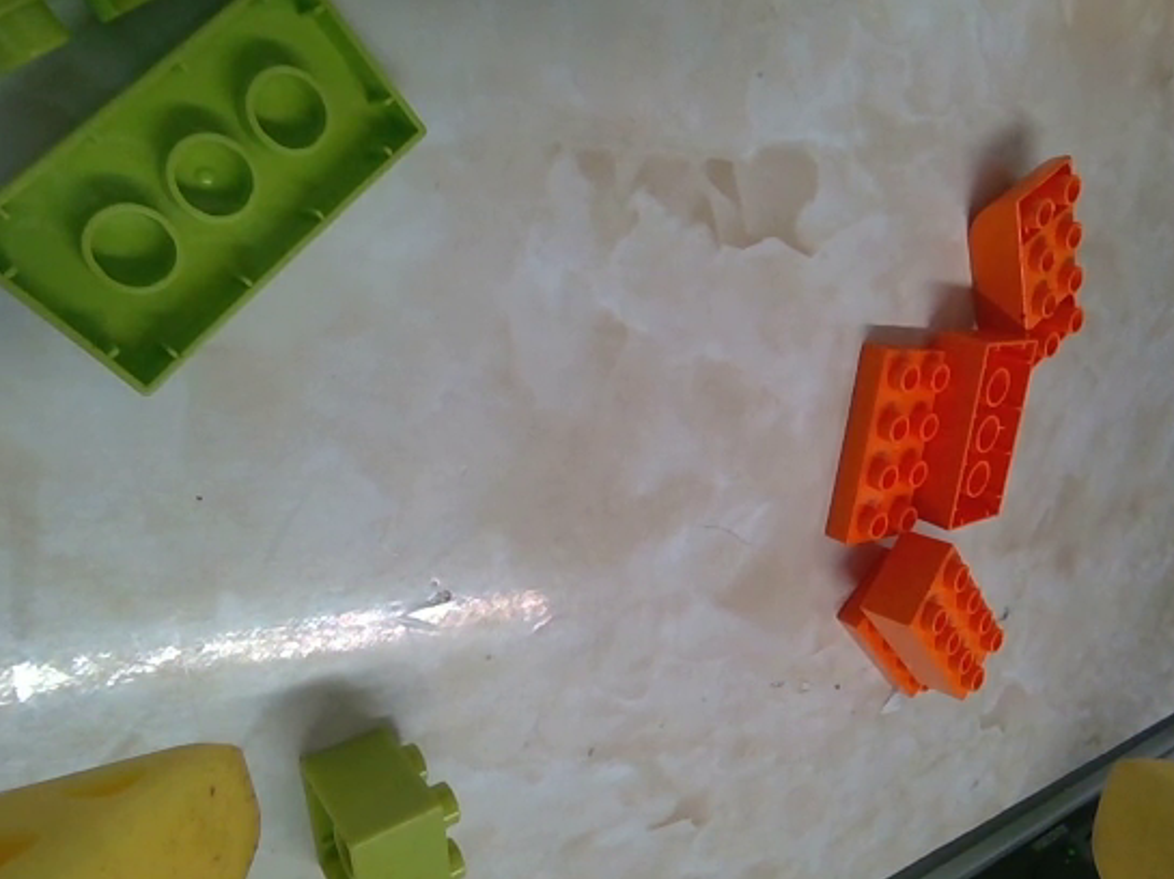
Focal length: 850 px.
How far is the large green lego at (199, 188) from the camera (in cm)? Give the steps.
True size ≈ 6.4 cm
Endpoints: (44, 316), (366, 53)
Apparent size = √((366 - 44)² + (316 - 53)²) = 416 px
Depth = focal length · true size / apparent size = 850 · 6.4 / 416 = 13.1 cm
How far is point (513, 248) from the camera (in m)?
0.177
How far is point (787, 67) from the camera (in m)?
0.208
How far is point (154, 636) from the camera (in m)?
0.156
